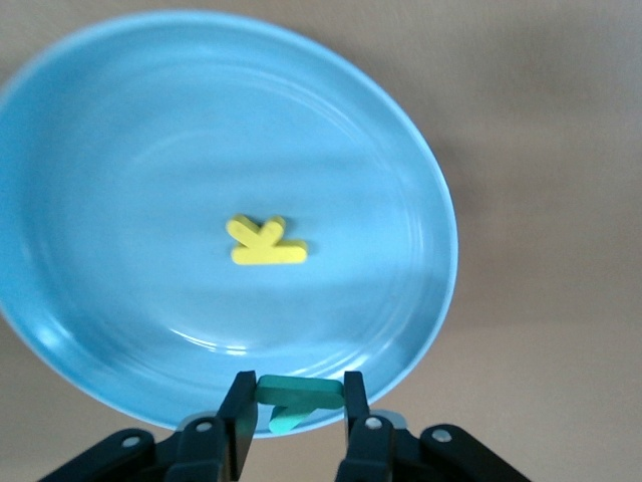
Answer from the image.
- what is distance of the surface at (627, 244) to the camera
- Maybe 18.4 centimeters.
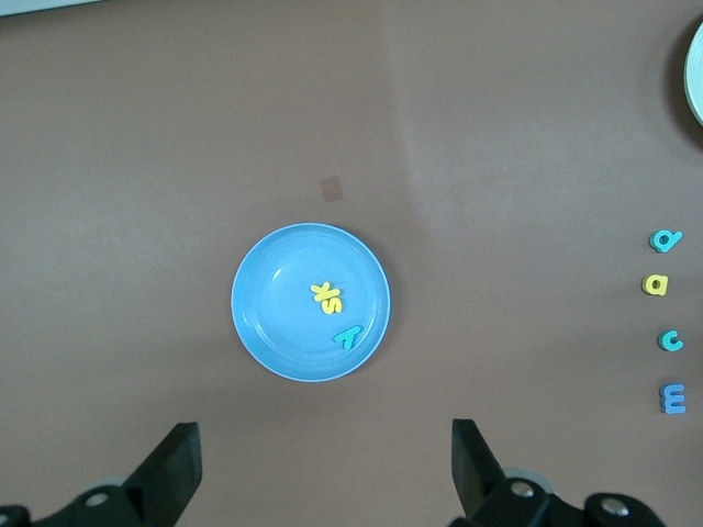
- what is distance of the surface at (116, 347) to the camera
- Maybe 57.3 centimeters.
